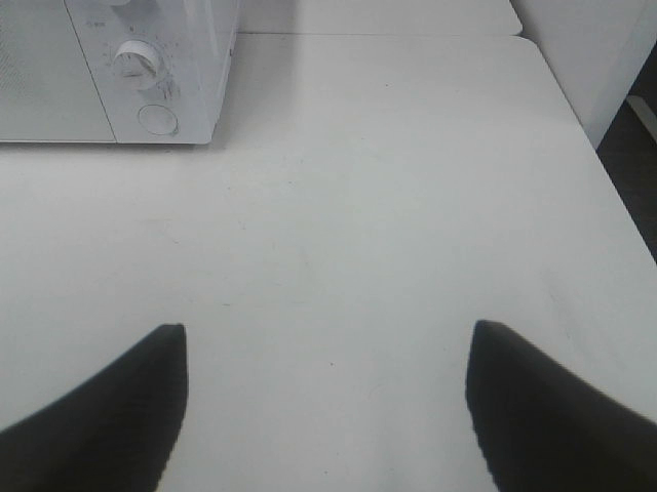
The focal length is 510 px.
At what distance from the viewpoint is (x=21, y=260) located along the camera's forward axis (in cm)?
43.5

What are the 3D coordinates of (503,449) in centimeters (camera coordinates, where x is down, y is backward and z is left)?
(4.4, -10.3, -3.5)

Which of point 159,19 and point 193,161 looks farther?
point 193,161

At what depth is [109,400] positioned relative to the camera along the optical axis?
0.271ft

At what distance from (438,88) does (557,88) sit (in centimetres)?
14.4

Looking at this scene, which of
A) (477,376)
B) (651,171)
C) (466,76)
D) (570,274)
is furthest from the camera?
(651,171)

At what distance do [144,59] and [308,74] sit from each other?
0.25m

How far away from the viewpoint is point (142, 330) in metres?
0.39

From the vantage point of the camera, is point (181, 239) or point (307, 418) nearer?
point (307, 418)

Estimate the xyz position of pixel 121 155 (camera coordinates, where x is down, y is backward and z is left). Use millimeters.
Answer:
(-72, -524, 210)

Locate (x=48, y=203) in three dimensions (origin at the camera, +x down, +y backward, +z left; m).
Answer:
(-0.021, -0.478, 0.258)

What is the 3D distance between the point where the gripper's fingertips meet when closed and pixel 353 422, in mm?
253

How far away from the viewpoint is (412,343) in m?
0.39

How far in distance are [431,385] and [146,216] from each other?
0.29m

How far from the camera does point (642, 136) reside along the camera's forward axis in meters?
1.77

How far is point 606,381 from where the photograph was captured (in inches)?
14.80

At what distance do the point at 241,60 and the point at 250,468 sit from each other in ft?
1.58

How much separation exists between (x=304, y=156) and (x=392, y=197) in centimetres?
10.4

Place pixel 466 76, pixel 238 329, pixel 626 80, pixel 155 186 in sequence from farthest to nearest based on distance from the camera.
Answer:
pixel 466 76
pixel 626 80
pixel 155 186
pixel 238 329

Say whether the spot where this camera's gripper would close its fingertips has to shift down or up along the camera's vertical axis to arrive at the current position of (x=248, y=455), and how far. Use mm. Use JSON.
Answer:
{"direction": "down", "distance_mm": 118}

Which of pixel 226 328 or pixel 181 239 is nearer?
pixel 226 328

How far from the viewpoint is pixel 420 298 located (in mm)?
418

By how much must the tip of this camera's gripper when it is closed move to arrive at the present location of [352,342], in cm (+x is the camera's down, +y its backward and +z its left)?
(5.8, -27.0, -1.8)

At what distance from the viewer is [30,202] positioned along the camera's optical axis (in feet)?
1.57

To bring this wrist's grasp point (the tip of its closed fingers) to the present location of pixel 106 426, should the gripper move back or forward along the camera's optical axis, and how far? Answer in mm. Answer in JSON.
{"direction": "back", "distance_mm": 43}

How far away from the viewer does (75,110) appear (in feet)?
1.57

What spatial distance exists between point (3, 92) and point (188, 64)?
0.569 feet
